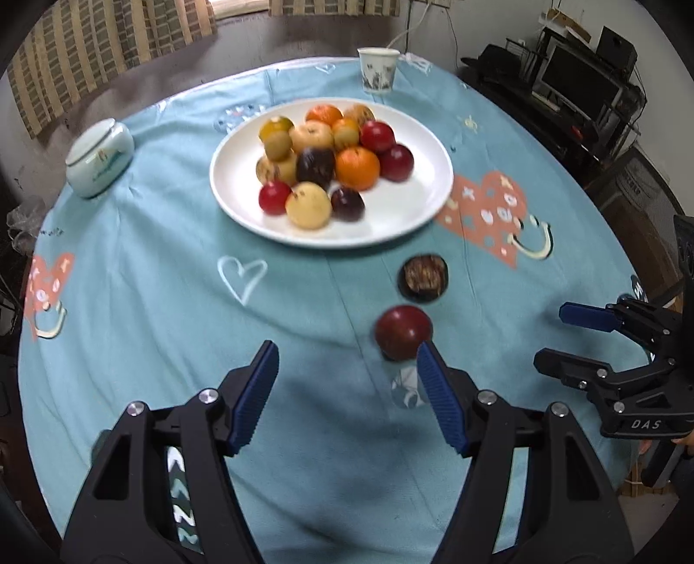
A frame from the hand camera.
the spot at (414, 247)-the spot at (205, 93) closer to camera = the spot at (414, 247)
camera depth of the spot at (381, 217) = 0.242 m
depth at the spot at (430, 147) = 0.276 m
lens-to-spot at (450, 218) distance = 0.251 m
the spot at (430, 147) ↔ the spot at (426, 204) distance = 0.093 m
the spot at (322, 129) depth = 0.239 m
